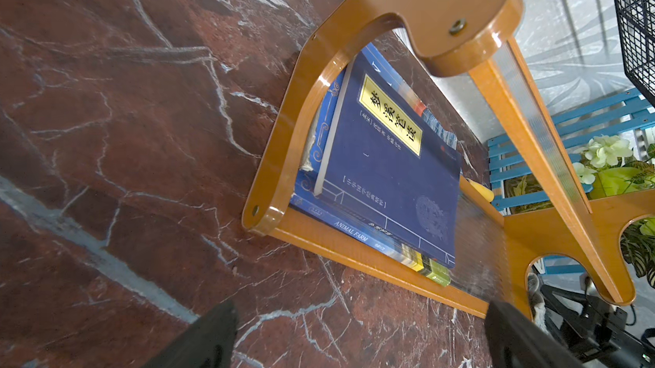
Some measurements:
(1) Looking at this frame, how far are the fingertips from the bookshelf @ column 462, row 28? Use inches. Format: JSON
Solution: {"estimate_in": 4.1}
